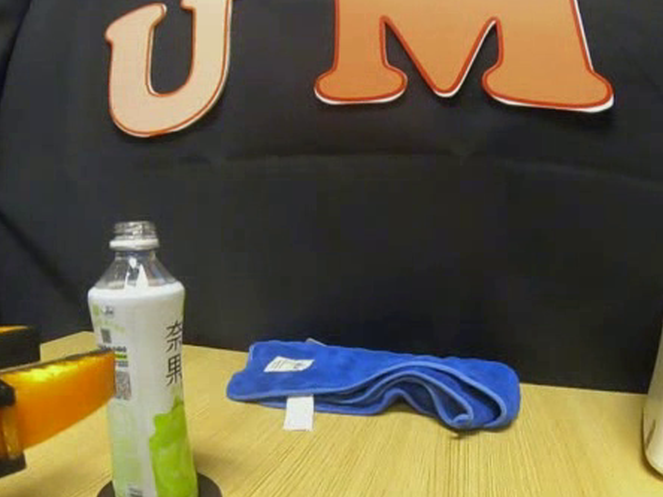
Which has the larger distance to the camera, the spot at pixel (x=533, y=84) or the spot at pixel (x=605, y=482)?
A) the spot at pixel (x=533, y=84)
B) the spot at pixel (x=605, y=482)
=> A
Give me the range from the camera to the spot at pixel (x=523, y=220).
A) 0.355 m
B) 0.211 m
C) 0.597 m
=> C
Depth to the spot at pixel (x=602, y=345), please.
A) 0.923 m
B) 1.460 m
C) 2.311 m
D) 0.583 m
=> D
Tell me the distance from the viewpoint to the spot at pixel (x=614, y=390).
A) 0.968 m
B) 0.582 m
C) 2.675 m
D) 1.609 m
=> B
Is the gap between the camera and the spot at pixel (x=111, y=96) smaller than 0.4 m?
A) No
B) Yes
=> A
